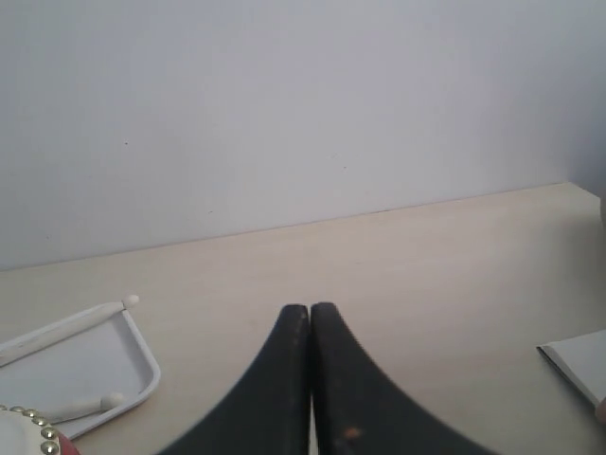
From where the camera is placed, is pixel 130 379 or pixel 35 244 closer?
pixel 130 379

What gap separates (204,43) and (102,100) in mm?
155

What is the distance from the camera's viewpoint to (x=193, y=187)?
2.265ft

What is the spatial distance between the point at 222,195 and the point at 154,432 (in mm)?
382

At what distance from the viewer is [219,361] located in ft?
1.46

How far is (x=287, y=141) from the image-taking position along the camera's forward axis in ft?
2.23

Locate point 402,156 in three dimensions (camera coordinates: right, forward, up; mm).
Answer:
(154, 709, 79)

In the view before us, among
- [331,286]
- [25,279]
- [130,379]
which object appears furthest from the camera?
[25,279]

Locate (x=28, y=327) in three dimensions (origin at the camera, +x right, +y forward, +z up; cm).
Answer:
(-31.6, 54.6, -13.7)

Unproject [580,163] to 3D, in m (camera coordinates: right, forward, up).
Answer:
(0.443, 0.748, 0.072)

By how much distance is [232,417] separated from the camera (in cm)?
7.0

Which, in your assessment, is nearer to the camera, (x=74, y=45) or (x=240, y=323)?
(x=240, y=323)

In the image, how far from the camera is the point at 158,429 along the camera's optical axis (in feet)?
1.24

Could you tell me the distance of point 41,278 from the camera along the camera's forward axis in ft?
2.18

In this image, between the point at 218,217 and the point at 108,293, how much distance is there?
19.1 centimetres

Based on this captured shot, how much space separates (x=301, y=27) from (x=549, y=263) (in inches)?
16.58

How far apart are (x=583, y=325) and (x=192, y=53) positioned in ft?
1.77

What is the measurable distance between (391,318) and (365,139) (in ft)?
0.99

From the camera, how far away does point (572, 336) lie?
0.42 meters

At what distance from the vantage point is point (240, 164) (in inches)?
26.93

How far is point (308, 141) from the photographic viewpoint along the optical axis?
0.68 metres

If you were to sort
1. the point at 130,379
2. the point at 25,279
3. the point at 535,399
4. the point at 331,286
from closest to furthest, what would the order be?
the point at 535,399 < the point at 130,379 < the point at 331,286 < the point at 25,279

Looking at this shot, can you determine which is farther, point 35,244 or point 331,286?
point 35,244
